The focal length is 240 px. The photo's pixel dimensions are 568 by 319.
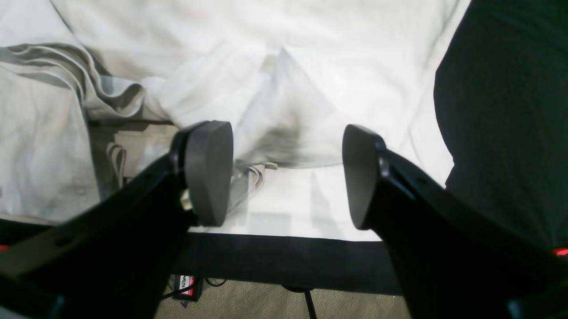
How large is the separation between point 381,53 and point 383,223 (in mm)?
182

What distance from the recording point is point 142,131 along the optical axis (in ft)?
0.692

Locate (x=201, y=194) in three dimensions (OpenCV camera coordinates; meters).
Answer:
(-0.029, 0.012, 0.084)

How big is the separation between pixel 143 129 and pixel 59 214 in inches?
4.10

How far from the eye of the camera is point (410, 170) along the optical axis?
0.249ft

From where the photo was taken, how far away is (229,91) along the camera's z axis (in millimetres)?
196

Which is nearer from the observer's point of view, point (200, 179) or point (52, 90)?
point (200, 179)

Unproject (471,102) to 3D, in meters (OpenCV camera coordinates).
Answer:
(0.181, -0.056, 0.234)

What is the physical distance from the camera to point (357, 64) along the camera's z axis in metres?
0.214

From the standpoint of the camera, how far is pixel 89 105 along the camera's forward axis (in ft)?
0.655

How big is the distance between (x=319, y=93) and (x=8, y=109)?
0.863 ft

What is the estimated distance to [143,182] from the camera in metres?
0.074

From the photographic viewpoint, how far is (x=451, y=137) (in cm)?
23.3

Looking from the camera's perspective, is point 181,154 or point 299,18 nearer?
point 181,154

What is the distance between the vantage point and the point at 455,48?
0.231 metres

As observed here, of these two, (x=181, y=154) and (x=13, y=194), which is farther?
(x=13, y=194)

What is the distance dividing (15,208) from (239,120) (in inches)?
8.38

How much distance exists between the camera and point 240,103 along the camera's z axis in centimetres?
19.5

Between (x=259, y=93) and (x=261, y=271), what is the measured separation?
0.520ft

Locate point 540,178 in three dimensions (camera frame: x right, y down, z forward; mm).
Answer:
(257, 19, 241)

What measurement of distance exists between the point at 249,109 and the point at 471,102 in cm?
21.5
